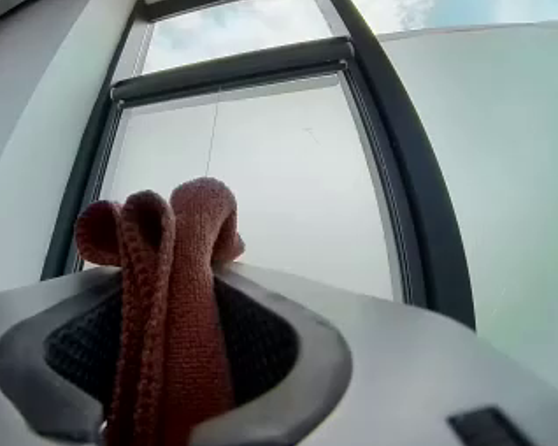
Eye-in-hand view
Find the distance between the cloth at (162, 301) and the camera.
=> 75 mm or so.
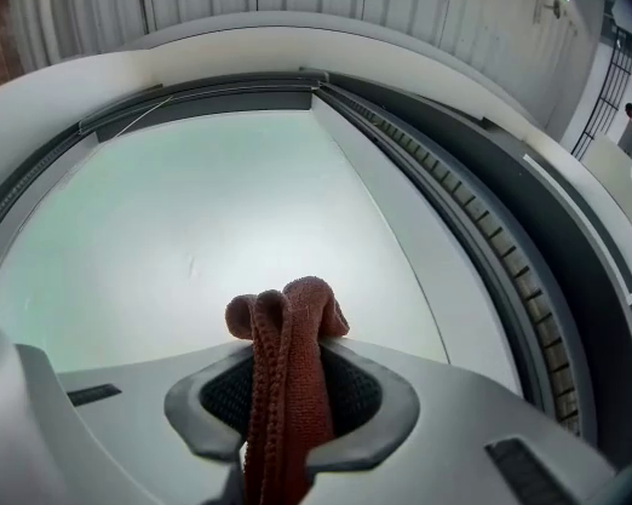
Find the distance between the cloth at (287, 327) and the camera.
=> 81 mm or so.
